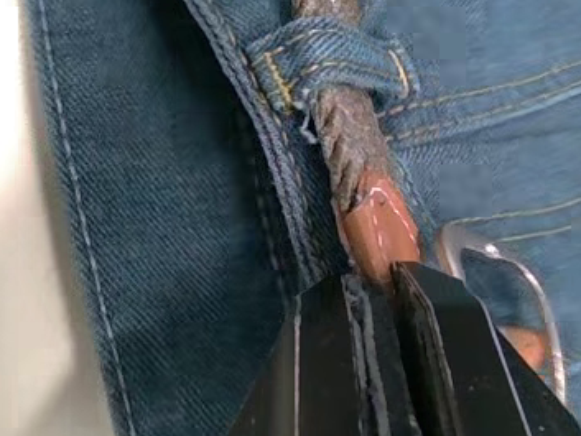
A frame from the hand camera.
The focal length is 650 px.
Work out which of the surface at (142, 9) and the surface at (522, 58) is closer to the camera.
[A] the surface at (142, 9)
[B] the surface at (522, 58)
A
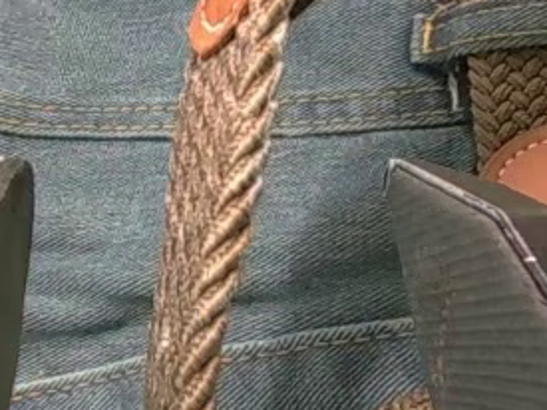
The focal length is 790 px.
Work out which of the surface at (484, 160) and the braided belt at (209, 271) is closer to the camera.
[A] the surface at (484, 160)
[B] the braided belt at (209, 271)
B
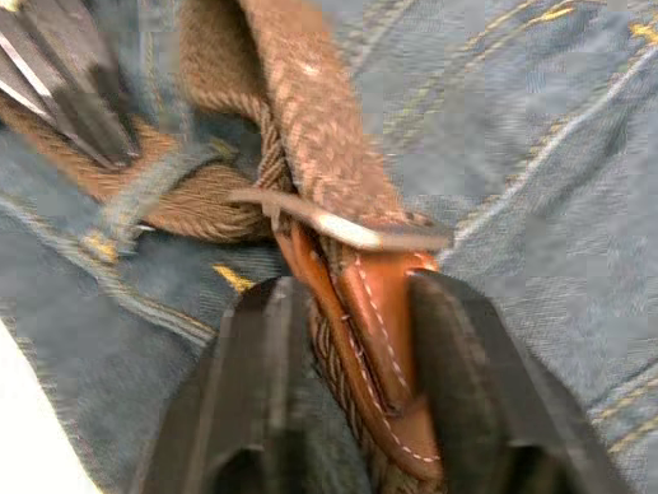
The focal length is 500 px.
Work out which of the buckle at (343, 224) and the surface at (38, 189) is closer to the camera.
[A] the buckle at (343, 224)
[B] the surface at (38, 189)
A
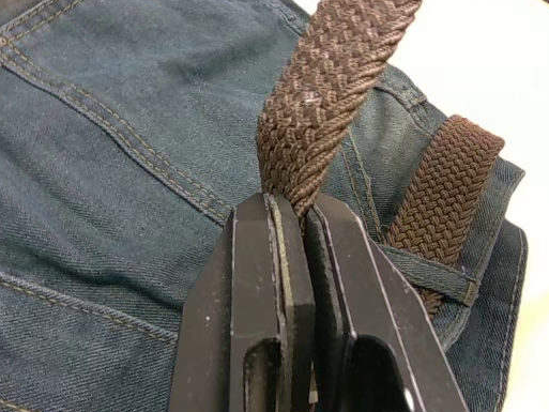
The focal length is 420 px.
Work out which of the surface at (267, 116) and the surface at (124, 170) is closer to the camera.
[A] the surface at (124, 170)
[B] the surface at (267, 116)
B
